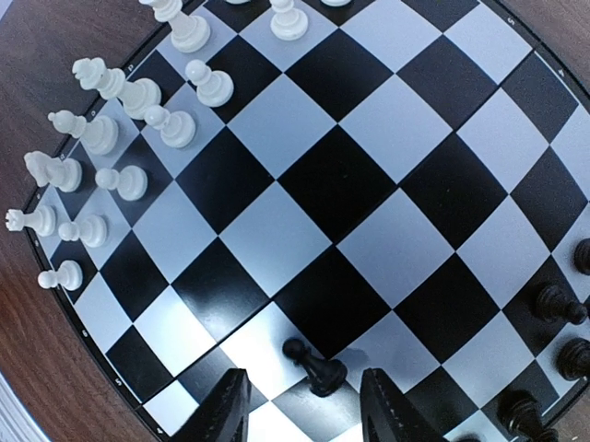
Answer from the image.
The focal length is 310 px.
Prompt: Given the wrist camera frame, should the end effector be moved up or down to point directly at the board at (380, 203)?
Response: Up.

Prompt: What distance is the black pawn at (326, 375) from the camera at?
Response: Approx. 4.2 inches.

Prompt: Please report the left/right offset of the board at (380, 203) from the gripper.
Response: 1.1 inches to the right.

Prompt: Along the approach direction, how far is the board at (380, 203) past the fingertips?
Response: Approx. 1.6 inches.

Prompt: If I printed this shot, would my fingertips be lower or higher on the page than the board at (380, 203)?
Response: Lower.

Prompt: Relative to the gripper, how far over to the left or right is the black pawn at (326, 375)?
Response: 0.3 inches to the right.

